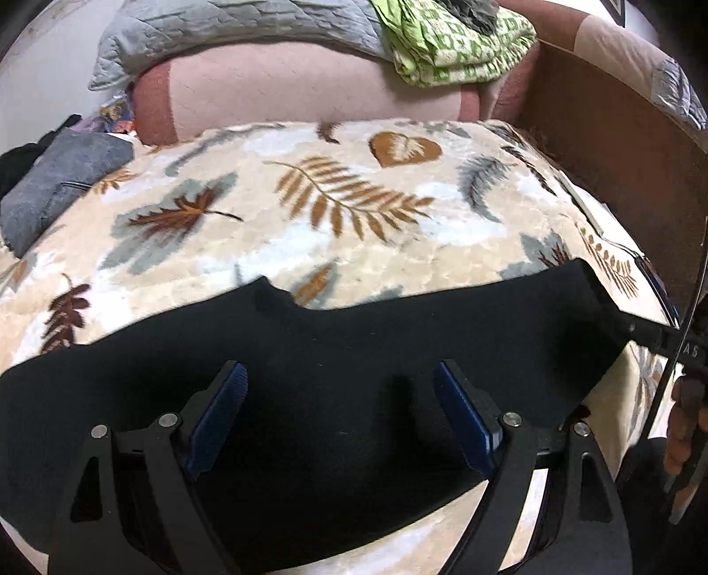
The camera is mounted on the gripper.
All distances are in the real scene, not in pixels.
Length of the straight line joining the point at (467, 191) and the point at (524, 185)? Roughly is fine. ~12 cm
distance camera the point at (229, 151)
Roughly is fine. ~31 cm
Report the depth value at the leaf-patterned blanket at (336, 207). Roughly is fine. ~24 cm
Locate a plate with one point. No plate visible
Give a pixel on a pink bolster, and its distance along the optical axis in centimetres. (301, 89), 40 cm
